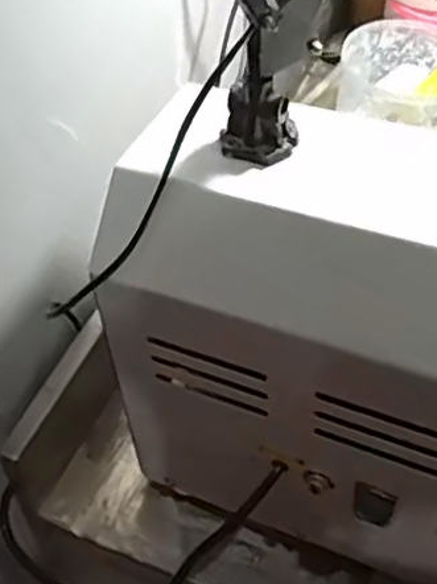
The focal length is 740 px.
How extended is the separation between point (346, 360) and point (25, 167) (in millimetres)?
276

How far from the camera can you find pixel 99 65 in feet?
1.81

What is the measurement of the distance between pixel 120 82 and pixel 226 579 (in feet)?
1.35

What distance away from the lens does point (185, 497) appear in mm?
657

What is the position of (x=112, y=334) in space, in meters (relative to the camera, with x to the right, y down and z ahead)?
(-0.073, 0.029, 0.518)

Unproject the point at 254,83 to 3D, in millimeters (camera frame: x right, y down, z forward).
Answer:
(21, -124, 440)

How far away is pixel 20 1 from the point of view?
1.625 feet

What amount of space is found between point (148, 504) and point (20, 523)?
0.11 m

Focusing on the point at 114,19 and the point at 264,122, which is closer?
the point at 264,122

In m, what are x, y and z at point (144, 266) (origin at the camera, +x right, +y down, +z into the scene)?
(-0.047, -0.016, 0.470)

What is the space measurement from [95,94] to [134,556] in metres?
0.38

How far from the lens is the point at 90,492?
672 mm

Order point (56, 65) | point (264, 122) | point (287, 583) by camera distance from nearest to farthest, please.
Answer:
point (264, 122), point (56, 65), point (287, 583)

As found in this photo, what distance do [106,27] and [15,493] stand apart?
0.39m

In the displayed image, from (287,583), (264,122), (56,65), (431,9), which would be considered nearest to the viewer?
(264,122)

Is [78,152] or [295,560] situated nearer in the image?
[78,152]

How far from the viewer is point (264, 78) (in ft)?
1.46

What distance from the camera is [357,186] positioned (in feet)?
1.49

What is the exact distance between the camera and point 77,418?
2.273 feet

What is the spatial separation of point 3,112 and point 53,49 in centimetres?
5.8

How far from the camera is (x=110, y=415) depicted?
709 mm

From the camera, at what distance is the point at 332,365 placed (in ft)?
1.50
